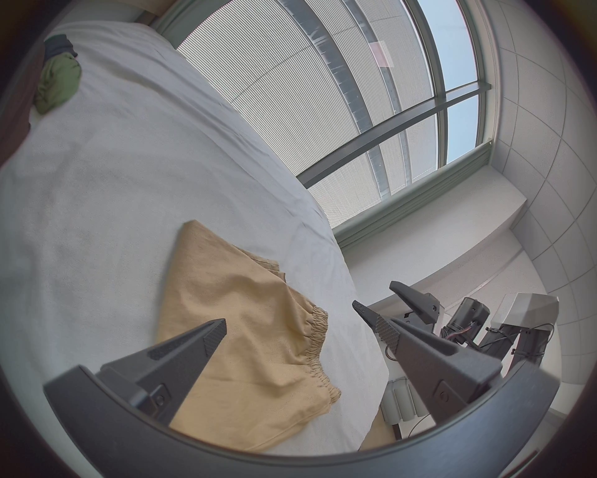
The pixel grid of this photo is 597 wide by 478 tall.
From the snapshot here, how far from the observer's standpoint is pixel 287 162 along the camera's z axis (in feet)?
4.191

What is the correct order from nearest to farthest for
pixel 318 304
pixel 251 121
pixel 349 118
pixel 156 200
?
1. pixel 156 200
2. pixel 318 304
3. pixel 251 121
4. pixel 349 118

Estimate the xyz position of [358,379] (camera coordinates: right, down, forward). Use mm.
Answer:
(181, 423, 371)

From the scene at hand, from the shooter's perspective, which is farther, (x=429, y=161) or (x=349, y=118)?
(x=429, y=161)

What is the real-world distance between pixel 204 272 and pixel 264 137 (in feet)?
3.994

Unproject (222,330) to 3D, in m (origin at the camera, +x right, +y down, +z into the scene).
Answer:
(-0.046, 0.055, 0.083)

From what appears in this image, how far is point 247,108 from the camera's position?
86.9cm

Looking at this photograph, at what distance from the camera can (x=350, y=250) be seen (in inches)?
81.15

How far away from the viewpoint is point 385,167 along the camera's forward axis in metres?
1.405

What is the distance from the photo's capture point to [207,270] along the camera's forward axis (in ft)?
0.543

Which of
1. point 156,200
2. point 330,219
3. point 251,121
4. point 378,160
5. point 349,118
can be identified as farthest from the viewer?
point 330,219

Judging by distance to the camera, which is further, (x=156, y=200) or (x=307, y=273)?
(x=307, y=273)

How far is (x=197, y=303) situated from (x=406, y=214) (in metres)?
2.224

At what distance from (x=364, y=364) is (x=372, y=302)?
1.417 m

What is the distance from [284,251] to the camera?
0.402 metres

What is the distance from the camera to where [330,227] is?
1.352 m

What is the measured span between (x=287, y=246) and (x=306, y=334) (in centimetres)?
24.8

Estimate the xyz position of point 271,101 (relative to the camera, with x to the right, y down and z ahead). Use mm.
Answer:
(-181, -933, 874)

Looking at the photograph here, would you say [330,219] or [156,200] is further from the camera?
[330,219]

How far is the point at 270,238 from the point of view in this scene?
1.247 ft

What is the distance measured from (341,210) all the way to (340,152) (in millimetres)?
633

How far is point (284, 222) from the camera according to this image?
1.668 ft

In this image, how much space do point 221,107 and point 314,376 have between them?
0.944m
